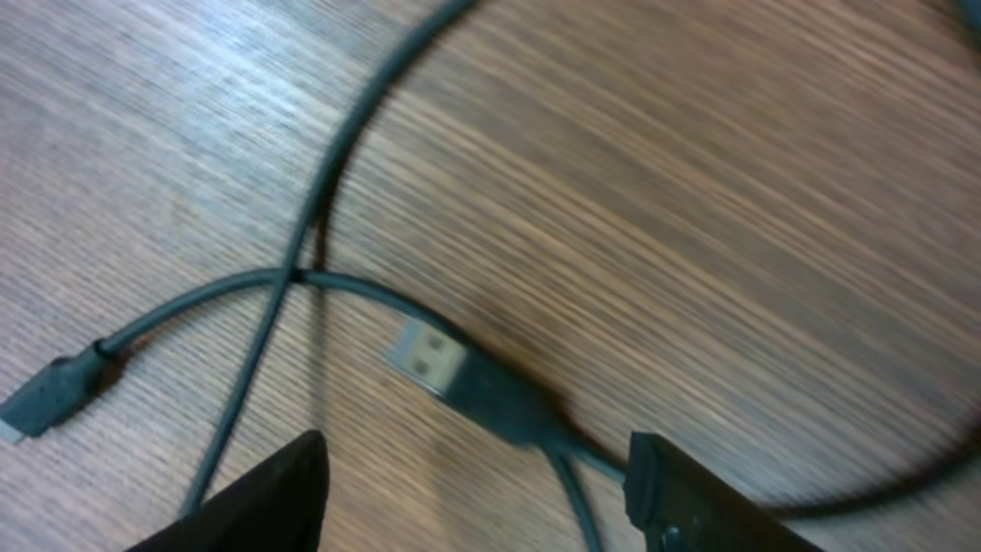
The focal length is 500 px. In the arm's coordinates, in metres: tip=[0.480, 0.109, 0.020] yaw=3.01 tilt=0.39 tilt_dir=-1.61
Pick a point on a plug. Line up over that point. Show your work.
Plug: pixel (59, 390)
Going straight down, the gripper lands at: (489, 414)
Error right in the picture ~ -0.115 m
Error up in the picture ~ 0.002 m
Picture right, in the arm's axes = (cos(yaw), sin(yaw)) = (cos(3.01), sin(3.01)) = (-0.991, 0.131)
Picture up, in the arm's axes = (-sin(yaw), cos(yaw)) = (-0.131, -0.991)
Move = error right * picture right + error up * picture up = -0.115 * (-0.991, 0.131) + 0.002 * (-0.131, -0.991) = (0.114, -0.017) m
New position = tip + move = (0.480, 0.109) + (0.114, -0.017) = (0.594, 0.092) m
Distance to move = sqrt(0.114**2 + (-0.017)**2) = 0.115 m
Lined up to begin with (within 0.02 m)? 0.115 >= 0.02, so no
